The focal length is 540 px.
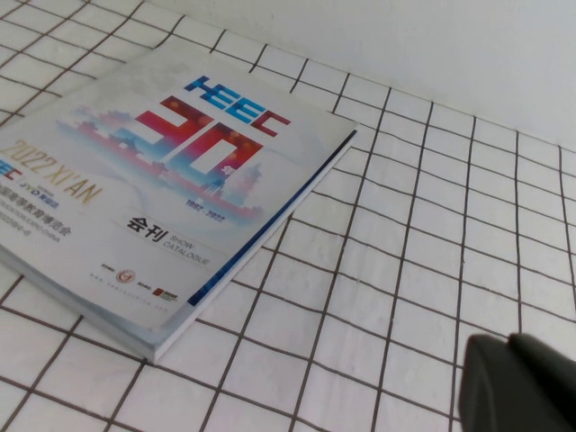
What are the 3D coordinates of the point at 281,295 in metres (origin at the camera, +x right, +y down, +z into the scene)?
(-0.004, 0.048, 0.385)

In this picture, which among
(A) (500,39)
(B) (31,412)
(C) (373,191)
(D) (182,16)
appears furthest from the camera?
(D) (182,16)

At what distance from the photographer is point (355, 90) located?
0.581 m

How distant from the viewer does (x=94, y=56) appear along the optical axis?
514 mm

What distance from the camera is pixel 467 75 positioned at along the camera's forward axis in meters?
0.569

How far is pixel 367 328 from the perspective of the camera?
38.4 cm

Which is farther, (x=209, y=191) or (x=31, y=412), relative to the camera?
(x=209, y=191)

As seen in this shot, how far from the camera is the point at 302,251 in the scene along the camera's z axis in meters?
0.417

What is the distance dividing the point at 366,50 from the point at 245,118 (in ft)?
0.554

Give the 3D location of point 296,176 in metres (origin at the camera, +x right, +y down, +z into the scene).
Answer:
(0.008, -0.043, 0.460)

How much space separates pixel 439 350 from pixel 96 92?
35.2 cm

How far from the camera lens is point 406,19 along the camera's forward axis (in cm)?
54.4

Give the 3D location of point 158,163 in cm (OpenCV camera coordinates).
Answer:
(-10.1, -5.1, 43.4)

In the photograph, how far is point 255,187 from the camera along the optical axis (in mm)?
440

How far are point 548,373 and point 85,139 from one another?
16.02 inches

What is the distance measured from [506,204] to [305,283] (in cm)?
23.2

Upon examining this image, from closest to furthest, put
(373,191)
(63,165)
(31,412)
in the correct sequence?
(31,412) < (63,165) < (373,191)

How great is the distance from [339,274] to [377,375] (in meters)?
0.082

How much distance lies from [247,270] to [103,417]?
137mm

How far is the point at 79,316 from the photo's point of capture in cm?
34.0

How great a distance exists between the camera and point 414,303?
0.408m

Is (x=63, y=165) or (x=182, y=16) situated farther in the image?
(x=182, y=16)
